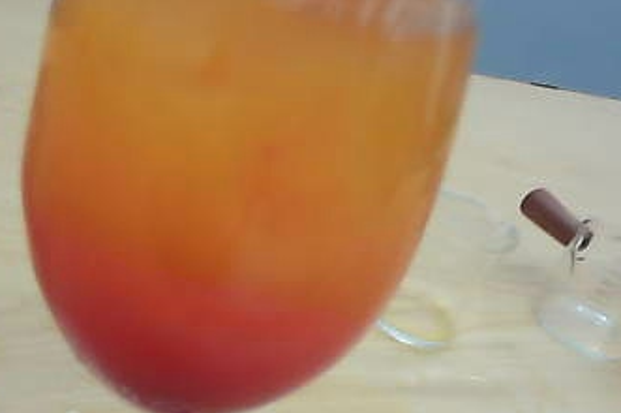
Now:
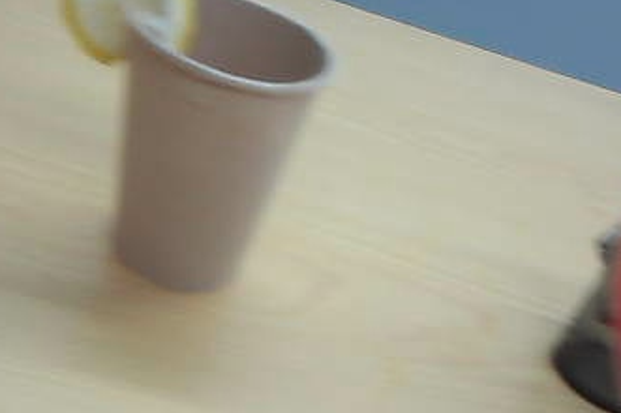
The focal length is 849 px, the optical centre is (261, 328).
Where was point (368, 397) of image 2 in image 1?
out of view
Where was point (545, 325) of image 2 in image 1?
hidden
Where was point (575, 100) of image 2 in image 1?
hidden
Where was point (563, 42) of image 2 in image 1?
out of view
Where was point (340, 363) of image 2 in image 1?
out of view
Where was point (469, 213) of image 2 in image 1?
hidden
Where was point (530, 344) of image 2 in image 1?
hidden
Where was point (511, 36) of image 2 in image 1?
out of view
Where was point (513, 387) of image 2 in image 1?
hidden
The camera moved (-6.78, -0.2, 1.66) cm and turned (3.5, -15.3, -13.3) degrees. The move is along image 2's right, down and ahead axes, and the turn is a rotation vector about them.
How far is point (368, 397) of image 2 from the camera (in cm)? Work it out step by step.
In image 1: out of view, so can't triangulate
Depth by eye ≈ 31.4 cm
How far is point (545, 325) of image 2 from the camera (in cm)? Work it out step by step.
In image 1: hidden, so can't triangulate
Depth by eye ≈ 38.8 cm
